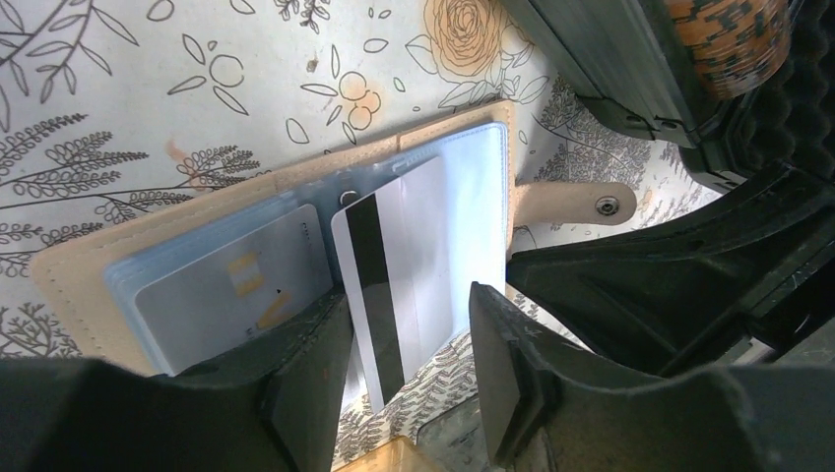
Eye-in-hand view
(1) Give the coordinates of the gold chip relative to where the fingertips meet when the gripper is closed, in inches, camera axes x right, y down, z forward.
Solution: (-1.8, -0.4, -1.3)
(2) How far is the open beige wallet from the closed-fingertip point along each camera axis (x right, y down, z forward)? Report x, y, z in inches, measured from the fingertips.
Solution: (-3.1, -0.5, -1.9)
